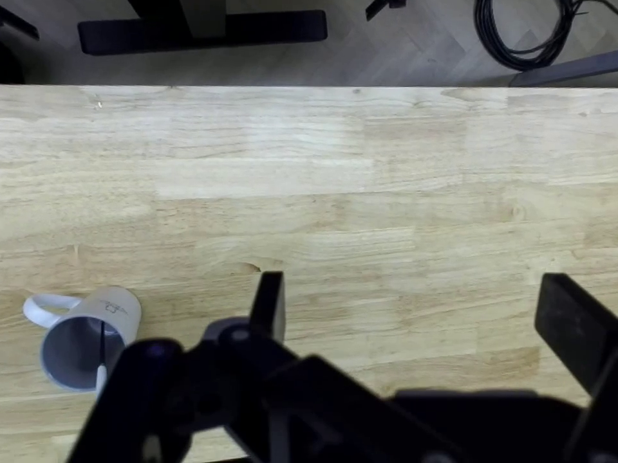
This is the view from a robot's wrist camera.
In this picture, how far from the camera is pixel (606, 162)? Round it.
70 cm.

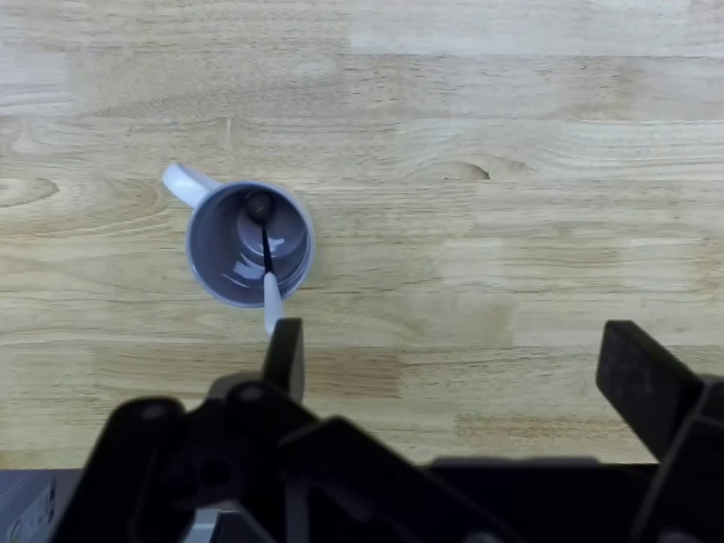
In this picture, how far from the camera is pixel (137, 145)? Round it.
47 cm.

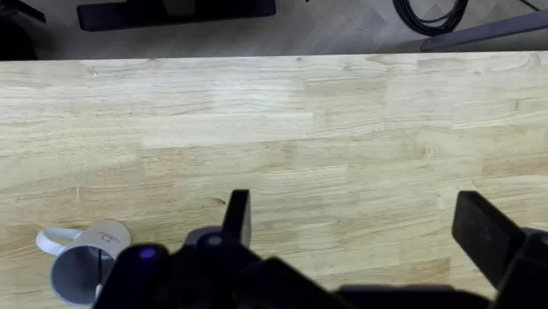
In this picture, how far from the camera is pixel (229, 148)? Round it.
63 cm.

